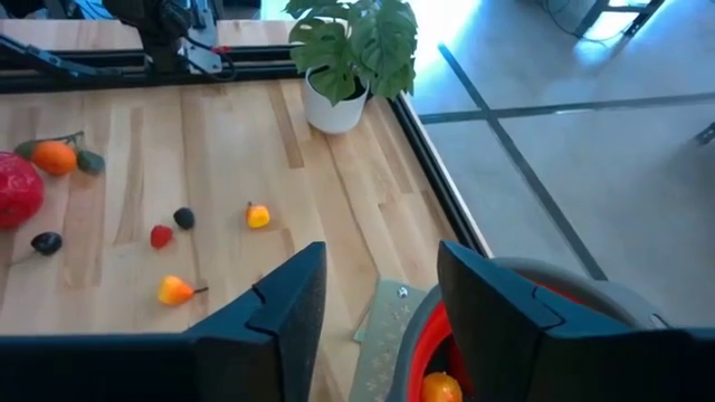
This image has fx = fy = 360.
Depth to point (60, 361), please. [centimetres] Digits only. 3.5
how much behind point (422, 219) is point (578, 45)
[centimetres] Digits only. 219.9
Who is nearer to the camera, point (188, 103) or point (416, 98)? point (188, 103)
